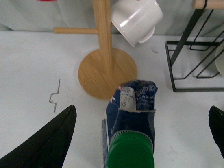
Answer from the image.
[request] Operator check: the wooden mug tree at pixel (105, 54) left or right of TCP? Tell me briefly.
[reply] Left, no doubt.
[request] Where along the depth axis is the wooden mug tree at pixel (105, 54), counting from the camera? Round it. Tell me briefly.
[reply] Close to 11 inches.
